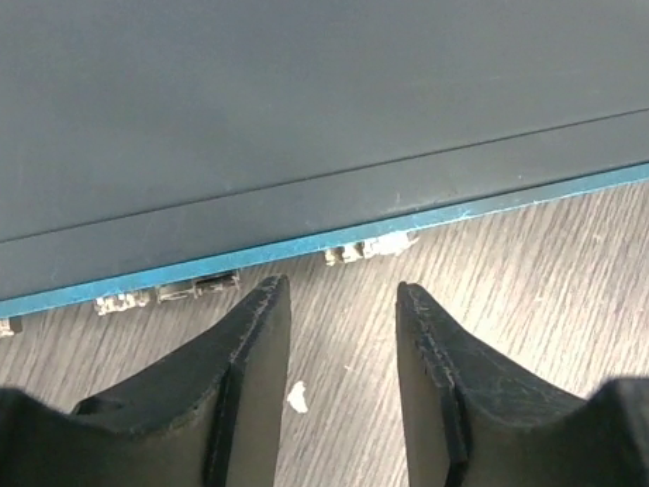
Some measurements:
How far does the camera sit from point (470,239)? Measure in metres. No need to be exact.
0.22 m
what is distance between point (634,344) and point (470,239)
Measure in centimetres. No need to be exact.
7 cm
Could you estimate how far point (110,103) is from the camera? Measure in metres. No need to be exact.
0.17 m
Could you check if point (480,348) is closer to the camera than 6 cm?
nope
